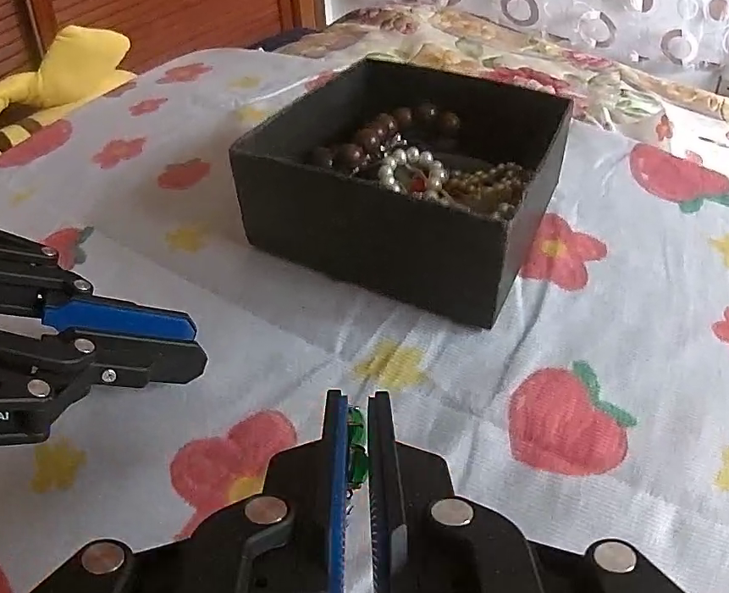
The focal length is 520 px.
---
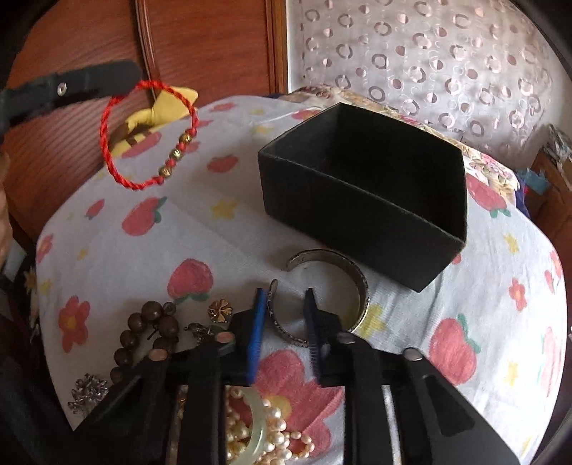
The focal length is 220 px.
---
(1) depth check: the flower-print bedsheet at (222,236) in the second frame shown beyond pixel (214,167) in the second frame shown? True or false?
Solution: false
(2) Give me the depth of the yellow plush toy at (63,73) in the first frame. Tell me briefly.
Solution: 60 cm or so.
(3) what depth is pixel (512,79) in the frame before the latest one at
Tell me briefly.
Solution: It's roughly 104 cm from the lens.
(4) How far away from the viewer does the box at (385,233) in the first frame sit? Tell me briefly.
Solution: It's 20 cm away.
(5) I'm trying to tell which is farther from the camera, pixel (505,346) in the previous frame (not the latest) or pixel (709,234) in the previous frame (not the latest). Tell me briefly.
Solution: Pixel (709,234) in the previous frame (not the latest) is the farther one.
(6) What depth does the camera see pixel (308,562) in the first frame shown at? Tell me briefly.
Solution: The depth is 7 cm.
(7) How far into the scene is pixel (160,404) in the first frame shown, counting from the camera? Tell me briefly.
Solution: Approximately 19 cm.
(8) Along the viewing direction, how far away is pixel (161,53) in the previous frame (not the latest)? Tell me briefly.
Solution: I'd estimate 96 cm.
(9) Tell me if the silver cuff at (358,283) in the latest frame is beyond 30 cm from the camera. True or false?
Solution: false
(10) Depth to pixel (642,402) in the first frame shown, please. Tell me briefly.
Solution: That's 18 cm.
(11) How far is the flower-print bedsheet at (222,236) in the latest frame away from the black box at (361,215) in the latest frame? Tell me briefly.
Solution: About 10 cm.
